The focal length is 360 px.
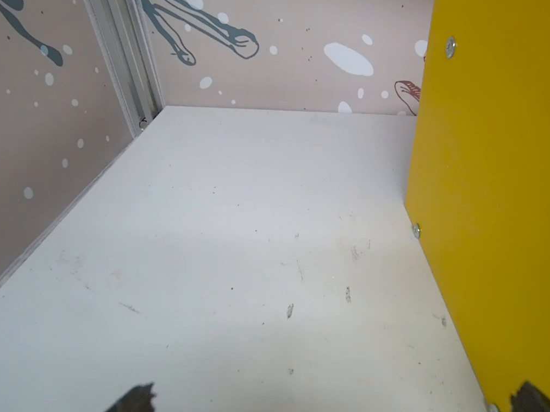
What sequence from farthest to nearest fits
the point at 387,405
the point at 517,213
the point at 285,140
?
the point at 285,140, the point at 387,405, the point at 517,213

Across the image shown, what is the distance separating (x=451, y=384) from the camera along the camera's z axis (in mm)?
190

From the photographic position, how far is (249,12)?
0.439 m

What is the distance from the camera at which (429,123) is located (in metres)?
0.229

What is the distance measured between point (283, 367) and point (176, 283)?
0.321ft

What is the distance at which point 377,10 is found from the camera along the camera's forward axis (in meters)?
0.407

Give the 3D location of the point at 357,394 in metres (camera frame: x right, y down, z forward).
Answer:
(0.045, 0.095, 0.196)

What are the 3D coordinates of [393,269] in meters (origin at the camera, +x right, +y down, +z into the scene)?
(0.086, 0.043, 0.255)

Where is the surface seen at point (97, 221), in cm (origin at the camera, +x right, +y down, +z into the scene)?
(-14.1, 1.1, 32.8)

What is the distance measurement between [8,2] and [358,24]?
33.4 cm

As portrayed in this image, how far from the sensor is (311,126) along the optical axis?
0.422 m

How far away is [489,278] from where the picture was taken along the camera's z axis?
0.165 m

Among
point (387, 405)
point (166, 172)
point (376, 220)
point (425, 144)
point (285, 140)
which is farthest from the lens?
point (285, 140)

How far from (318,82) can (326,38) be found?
53mm

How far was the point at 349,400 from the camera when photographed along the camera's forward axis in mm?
195

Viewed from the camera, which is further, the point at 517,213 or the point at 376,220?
the point at 376,220

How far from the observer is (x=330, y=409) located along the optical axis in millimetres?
193

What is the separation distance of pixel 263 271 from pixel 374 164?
0.160 metres

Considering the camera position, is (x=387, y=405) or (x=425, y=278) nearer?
(x=387, y=405)

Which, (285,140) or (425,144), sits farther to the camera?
(285,140)

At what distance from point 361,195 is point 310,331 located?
0.135 m

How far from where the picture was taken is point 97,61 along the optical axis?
452 millimetres

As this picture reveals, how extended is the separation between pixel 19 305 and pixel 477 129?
299mm
